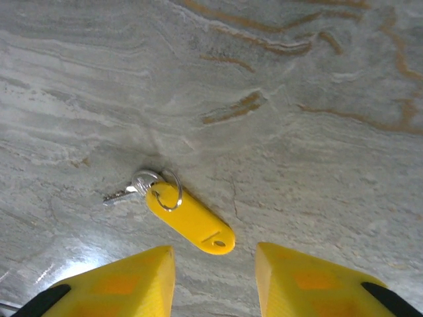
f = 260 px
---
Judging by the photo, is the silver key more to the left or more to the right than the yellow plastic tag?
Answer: left
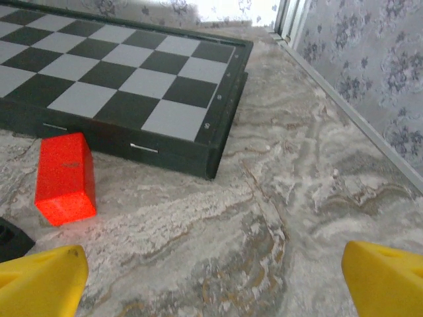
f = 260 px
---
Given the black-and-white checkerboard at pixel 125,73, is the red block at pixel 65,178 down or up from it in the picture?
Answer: down
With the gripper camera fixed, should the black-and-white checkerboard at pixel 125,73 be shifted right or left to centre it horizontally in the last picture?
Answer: right
